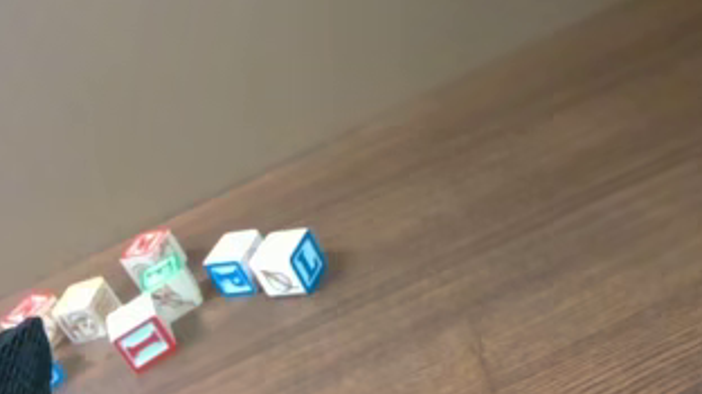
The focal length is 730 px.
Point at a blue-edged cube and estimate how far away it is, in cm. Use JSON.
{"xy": [226, 264], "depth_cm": 47.4}
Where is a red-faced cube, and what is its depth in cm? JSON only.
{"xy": [142, 336], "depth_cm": 44.7}
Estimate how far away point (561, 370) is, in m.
0.33
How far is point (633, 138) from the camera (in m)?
0.47
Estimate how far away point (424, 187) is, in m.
0.51
